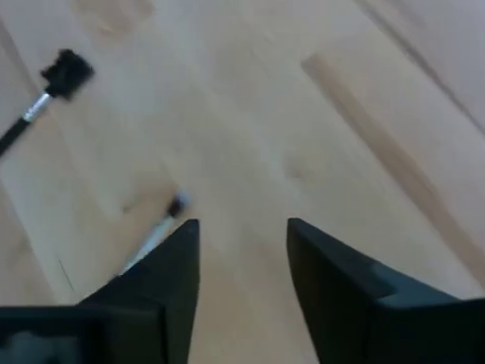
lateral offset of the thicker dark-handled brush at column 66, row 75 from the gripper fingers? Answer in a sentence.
Taken left-right from the claw, the thicker dark-handled brush at column 66, row 75 is located 10.0 cm left.
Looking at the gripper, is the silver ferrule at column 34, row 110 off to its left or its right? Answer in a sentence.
Compared with the jaws, the silver ferrule at column 34, row 110 is off to the left.
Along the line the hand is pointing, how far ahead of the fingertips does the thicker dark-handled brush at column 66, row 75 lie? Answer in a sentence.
To be level with the thicker dark-handled brush at column 66, row 75, the gripper must still advance 10.5 cm.
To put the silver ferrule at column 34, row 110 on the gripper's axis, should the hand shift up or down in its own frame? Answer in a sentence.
In the end effector's frame, the vertical direction toward the silver ferrule at column 34, row 110 is up.
